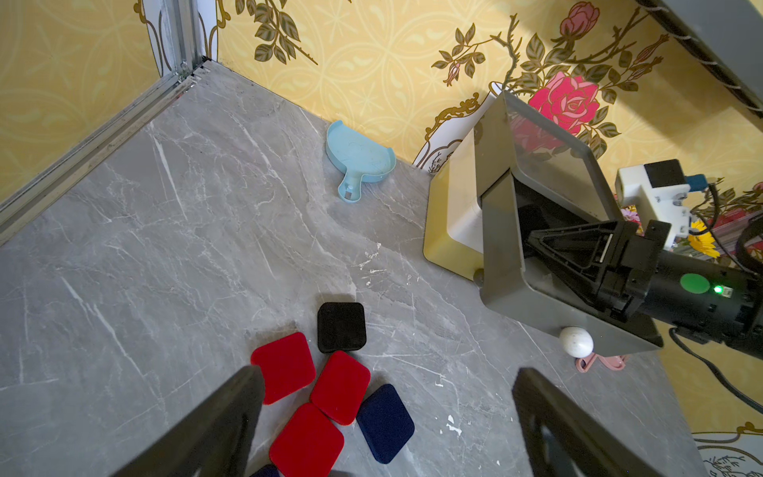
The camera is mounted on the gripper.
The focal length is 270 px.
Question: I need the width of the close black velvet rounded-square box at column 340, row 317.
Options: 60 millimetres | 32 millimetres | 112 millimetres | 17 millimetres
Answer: 60 millimetres

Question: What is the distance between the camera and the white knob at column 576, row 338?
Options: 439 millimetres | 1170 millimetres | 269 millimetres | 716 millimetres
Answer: 269 millimetres

